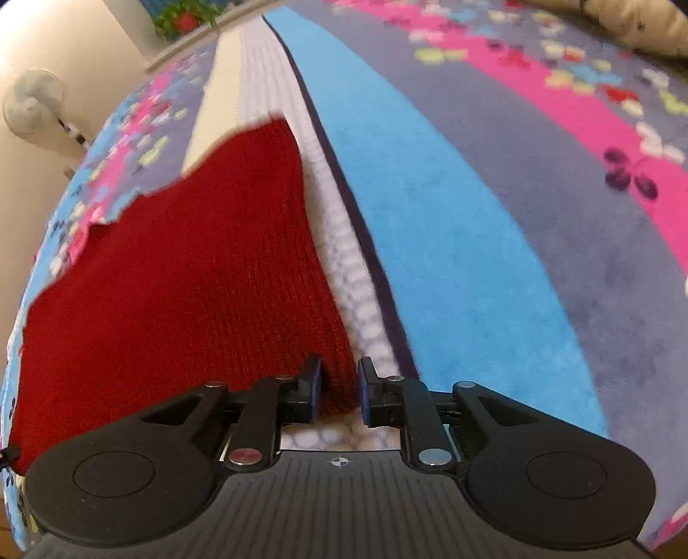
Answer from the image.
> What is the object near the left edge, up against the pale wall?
A white fan
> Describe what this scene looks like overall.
A black two-fingered gripper reaches over a surface covered with a colourful fabric in blue, grey, pink and cream. A piece of red cloth lies on the left, right by the gripper's fingers. A pale wall with a fan is in the background.
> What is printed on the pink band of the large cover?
Colourful flowers
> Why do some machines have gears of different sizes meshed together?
Meshing gears of different sizes changes the speed and turning force passed from one shaft to another.
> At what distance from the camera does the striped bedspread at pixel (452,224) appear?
roughly 21.7 centimetres
